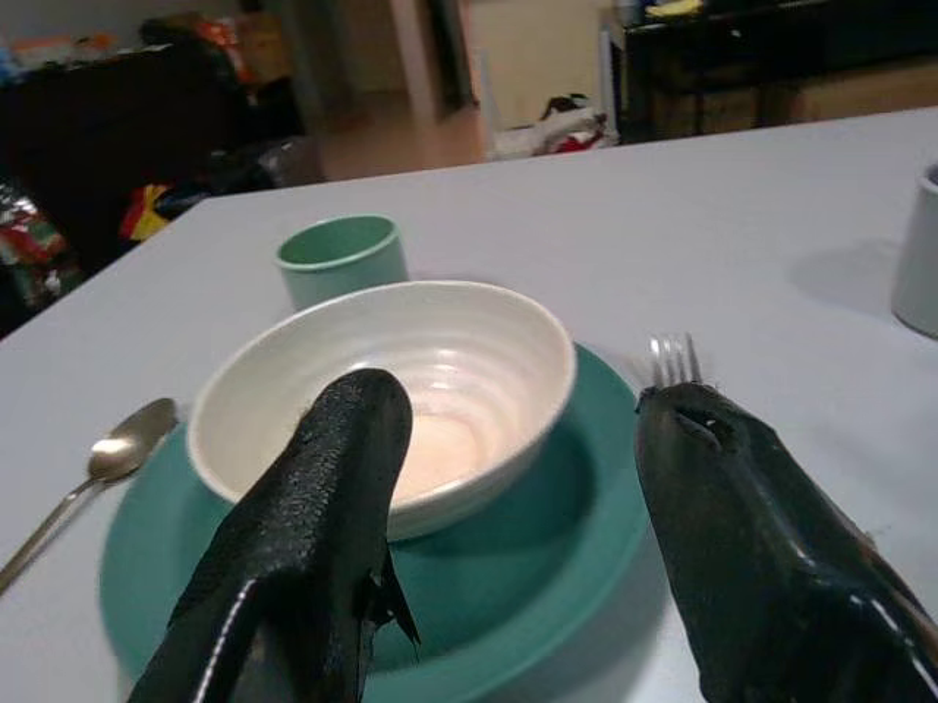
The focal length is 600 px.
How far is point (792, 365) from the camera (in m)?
0.315
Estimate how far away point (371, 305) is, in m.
0.304
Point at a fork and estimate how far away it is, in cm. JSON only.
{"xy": [676, 365], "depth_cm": 30.8}
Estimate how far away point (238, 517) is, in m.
0.065
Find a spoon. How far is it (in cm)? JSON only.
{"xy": [125, 450], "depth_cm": 32.1}
